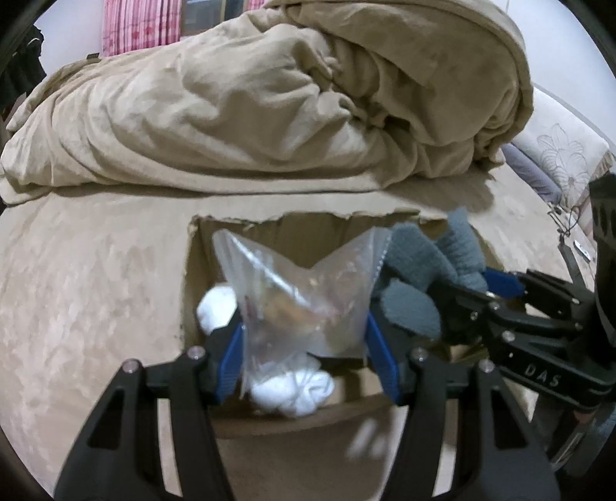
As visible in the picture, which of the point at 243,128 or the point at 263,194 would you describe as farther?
the point at 263,194

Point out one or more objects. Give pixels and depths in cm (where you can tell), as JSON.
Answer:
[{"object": "gloves", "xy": [420, 270], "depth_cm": 13.1}, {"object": "white embroidered pillow", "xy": [562, 150]}, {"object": "open cardboard box", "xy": [193, 278], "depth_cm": 12.7}, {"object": "clear plastic bag", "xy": [304, 293]}]

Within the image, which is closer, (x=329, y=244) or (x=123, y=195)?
(x=329, y=244)

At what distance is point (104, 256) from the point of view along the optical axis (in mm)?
184

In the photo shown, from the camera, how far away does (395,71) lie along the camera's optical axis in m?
0.223

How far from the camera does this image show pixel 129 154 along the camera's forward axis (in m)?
0.224

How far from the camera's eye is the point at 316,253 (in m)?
0.185

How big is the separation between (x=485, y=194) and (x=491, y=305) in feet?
1.581

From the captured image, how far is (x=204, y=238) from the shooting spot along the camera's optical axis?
0.150 m

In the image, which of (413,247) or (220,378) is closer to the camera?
(220,378)

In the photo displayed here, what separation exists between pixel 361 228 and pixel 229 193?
17.4cm

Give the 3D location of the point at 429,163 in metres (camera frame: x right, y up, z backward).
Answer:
(0.209, 0.147, -0.344)

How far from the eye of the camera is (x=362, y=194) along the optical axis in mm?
318

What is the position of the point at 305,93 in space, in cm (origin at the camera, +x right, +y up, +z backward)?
(-0.1, 17.7, -22.6)

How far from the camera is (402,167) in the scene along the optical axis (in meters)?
0.324

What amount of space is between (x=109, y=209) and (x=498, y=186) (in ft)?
2.818

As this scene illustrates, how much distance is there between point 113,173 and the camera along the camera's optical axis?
23.2cm

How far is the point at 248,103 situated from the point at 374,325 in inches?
9.28
